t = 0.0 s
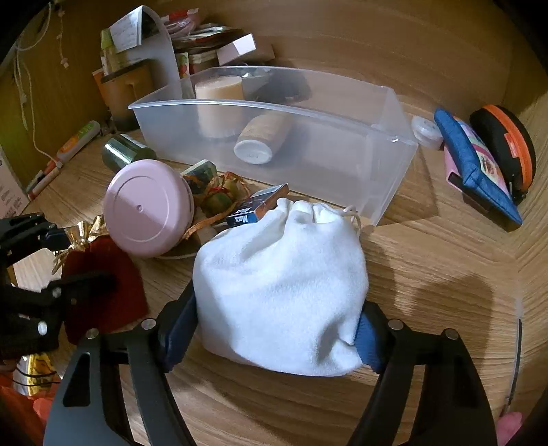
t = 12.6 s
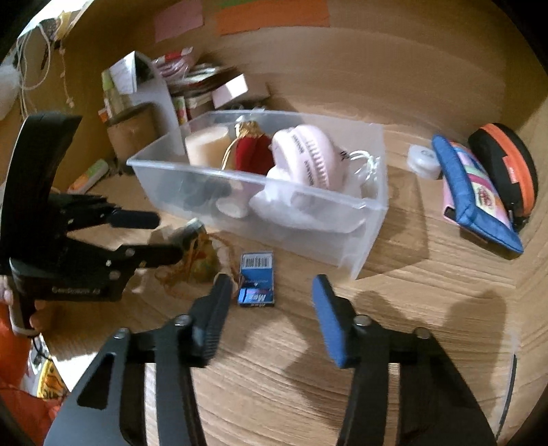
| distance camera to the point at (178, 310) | 0.151 m |
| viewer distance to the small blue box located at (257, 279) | 0.161 m |
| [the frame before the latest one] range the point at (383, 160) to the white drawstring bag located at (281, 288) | 0.099 m |
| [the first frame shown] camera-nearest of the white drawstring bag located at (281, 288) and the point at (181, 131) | the white drawstring bag located at (281, 288) |
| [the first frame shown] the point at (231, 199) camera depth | 0.154 m |
